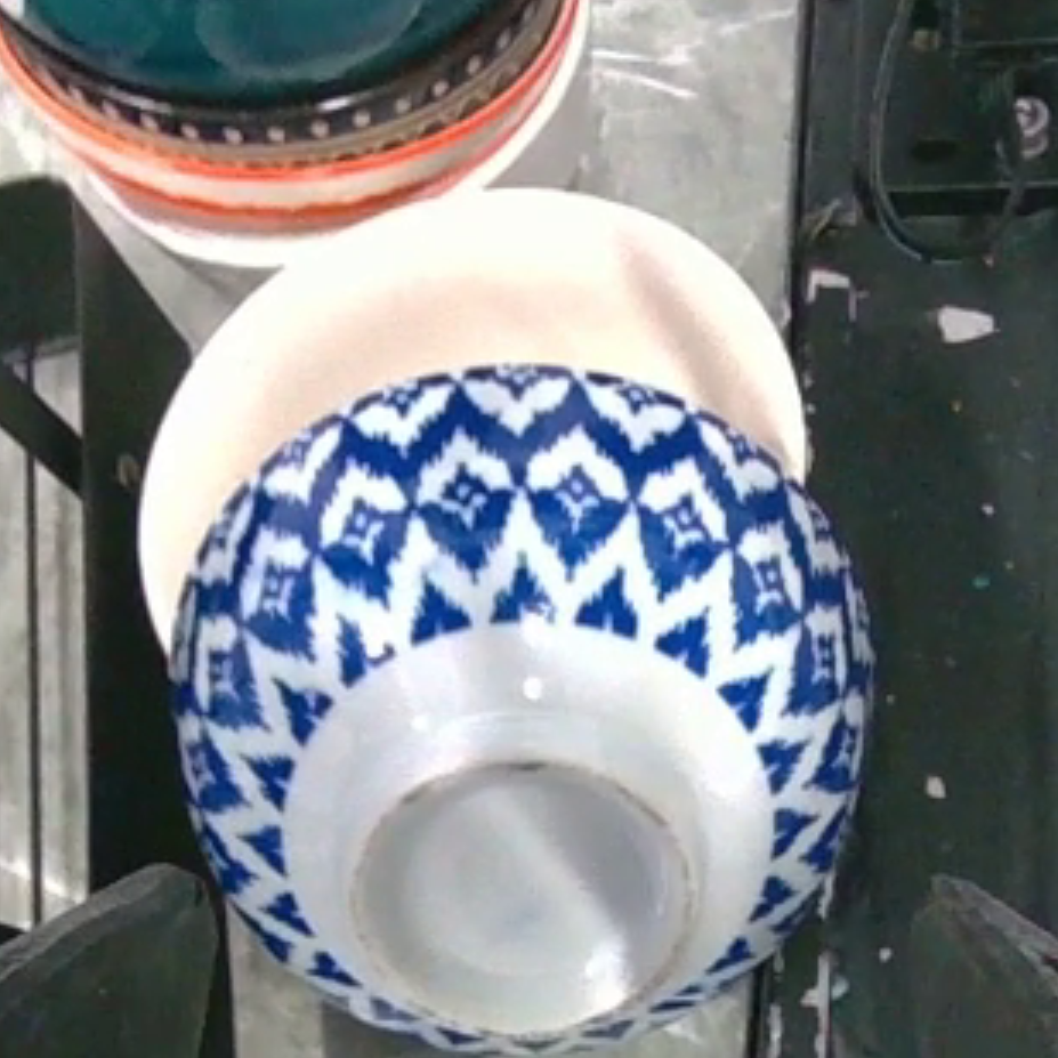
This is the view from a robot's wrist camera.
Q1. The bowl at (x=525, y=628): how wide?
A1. Around 10.3 cm

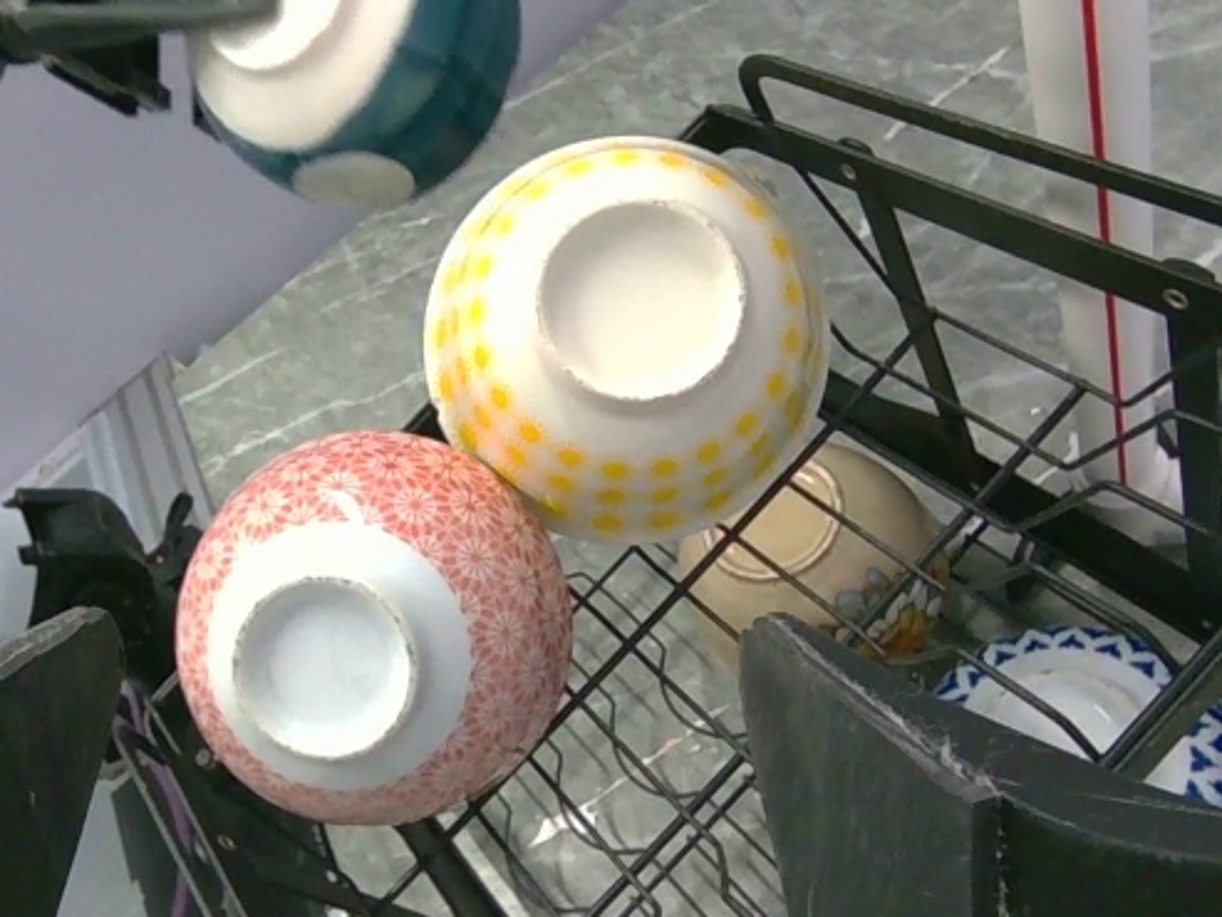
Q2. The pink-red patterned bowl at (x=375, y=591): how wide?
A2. Around 10.6 cm

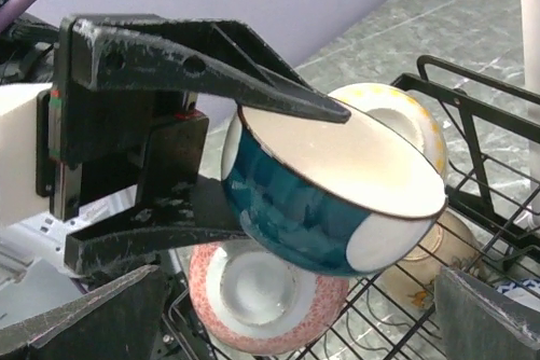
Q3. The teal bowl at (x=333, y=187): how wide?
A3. Around 7.3 cm

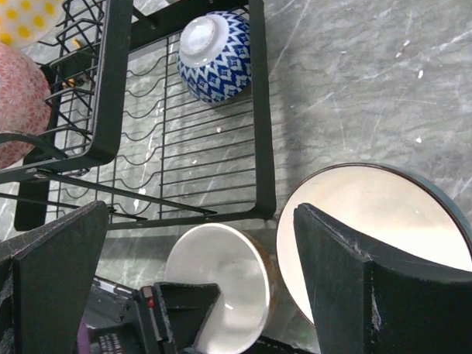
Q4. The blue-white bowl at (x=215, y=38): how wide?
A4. Around 8.6 cm

